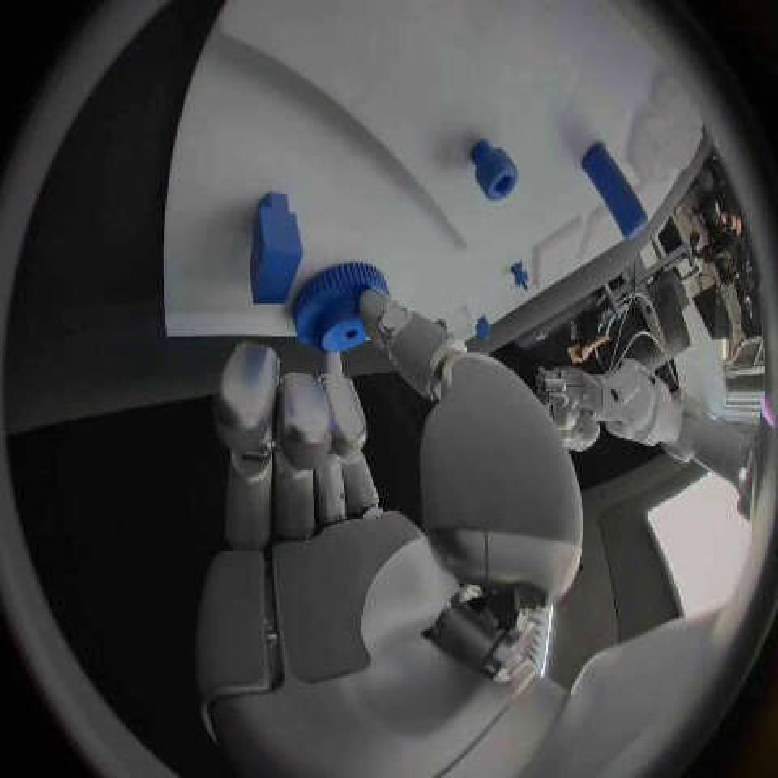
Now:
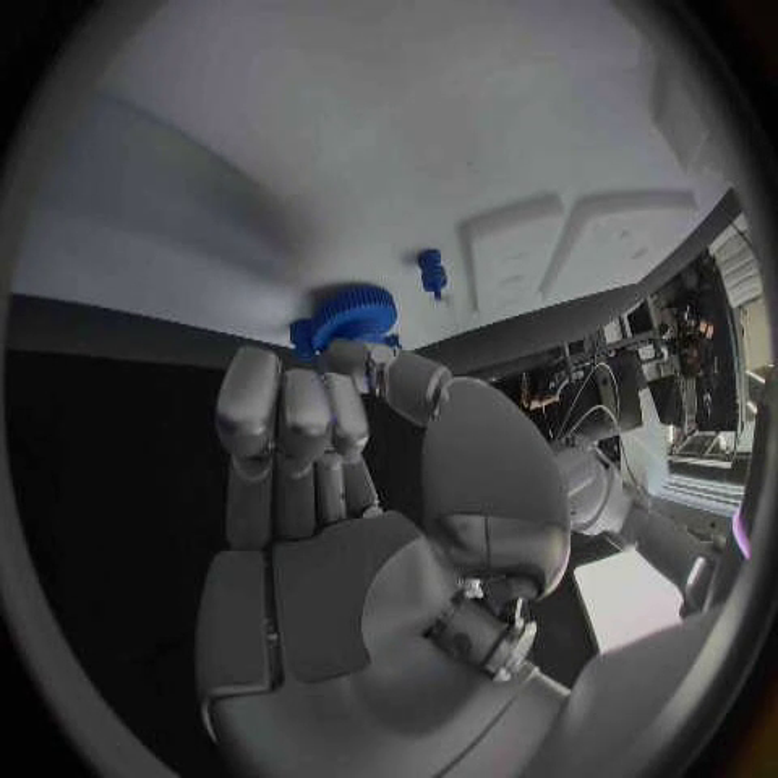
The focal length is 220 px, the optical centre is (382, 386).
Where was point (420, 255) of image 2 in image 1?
[513, 265]
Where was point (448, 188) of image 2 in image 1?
[532, 235]
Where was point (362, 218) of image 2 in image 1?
[493, 257]
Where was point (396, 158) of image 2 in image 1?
[516, 232]
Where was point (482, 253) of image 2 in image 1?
[545, 256]
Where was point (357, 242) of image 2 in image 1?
[486, 268]
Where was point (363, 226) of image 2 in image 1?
[492, 260]
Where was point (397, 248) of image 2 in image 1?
[503, 266]
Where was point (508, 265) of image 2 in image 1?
[558, 256]
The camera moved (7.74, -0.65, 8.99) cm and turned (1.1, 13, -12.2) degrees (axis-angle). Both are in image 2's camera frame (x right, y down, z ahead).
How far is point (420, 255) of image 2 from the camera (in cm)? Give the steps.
Same point in image 1: (513, 265)
Lens distortion: too large to triangulate
Depth ≈ 11.3 cm
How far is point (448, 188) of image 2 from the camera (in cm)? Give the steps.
Same point in image 1: (532, 235)
Lens distortion: too large to triangulate
Depth ≈ 7.2 cm
